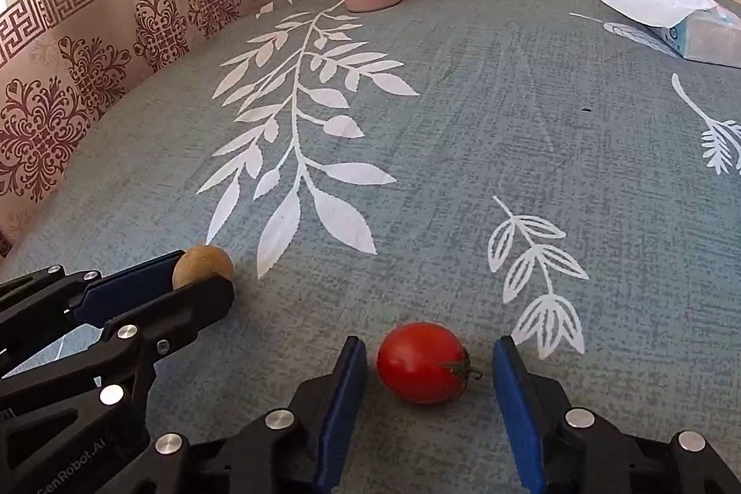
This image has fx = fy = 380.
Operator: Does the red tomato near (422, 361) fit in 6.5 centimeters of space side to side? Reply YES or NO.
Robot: YES
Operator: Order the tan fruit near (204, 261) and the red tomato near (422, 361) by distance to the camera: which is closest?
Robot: red tomato
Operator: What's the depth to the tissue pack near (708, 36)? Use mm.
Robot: 215
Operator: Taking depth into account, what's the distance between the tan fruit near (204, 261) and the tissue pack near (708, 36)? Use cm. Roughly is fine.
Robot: 38
